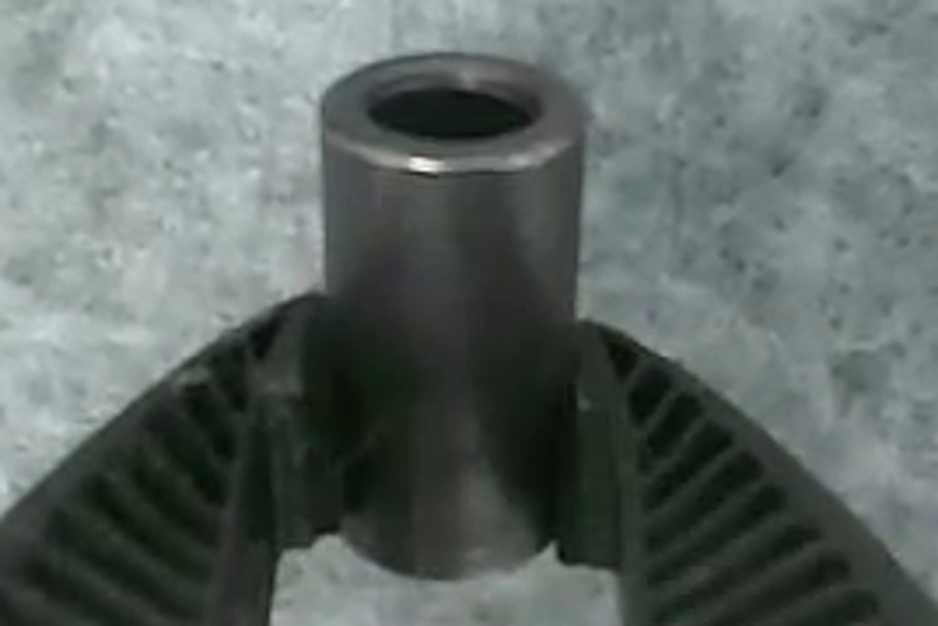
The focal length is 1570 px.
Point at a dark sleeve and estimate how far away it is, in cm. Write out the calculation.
Pixel: (446, 264)
Edges: (453, 54), (453, 578)
Size in the image = 578 − 54 = 524 px
Physical size ≈ 4.1 cm
Depth = focal length × physical size ÷ size in the image = 1570 × 4.1 ÷ 524 = 12.3 cm
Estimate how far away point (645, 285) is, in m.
0.145
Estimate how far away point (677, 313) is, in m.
0.145
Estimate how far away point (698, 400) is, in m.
0.118
